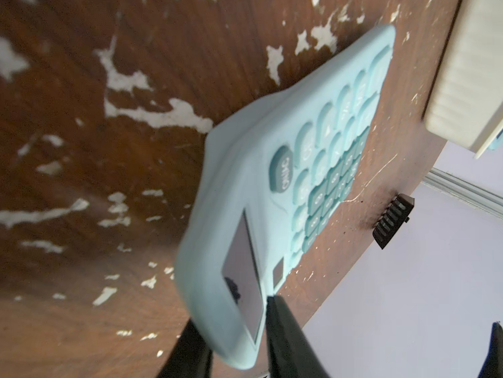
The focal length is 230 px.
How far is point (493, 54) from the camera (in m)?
0.170
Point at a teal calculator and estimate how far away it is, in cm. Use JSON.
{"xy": [298, 138], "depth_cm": 7.6}
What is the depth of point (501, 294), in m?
0.528
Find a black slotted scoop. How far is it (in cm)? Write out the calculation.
Location: (394, 217)
Opposite edges: (377, 242), (409, 196)
Span in pixels = sqrt((409 - 377)**2 + (242 - 196)**2) = 56 px
Physical span ~ 10.3 cm
Depth = focal length * physical span / span in pixels = 230 * 10.3 / 56 = 42.3 cm
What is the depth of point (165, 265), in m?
0.105
